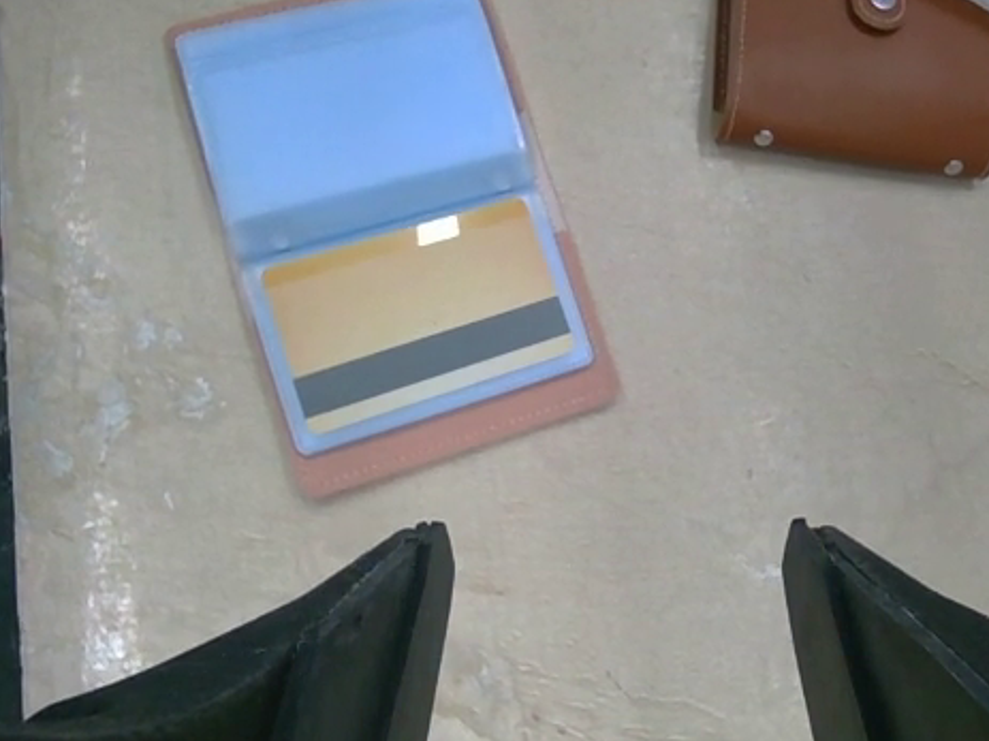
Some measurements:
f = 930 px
Operator: How far apart sideways are the gripper tips and the brown leather case at [864, 62], and in what direction (mm)? No need to be exact. Count right as positive.
Robot: 87
Operator: Please say if the yellow credit card at [417, 310] is on the left or right of the tool.
Robot: left
Operator: Which way, and how far, should the hand shift sideways to be centered on the card holder at [398, 235] (mm)? No need to be exact. Positive means right.
Robot: -69
Operator: how much further forward from the jaw tips to the yellow credit card at [417, 310]
Report lengths in mm. No need to be exact.
Robot: 139
Operator: What's the distance from my viewpoint to the brown leather case at [864, 62] (mm)? No need to be exact.
Robot: 324
Operator: how much further forward from the jaw tips to the card holder at [398, 235]
Report lengths in mm. No need to be exact.
Robot: 156
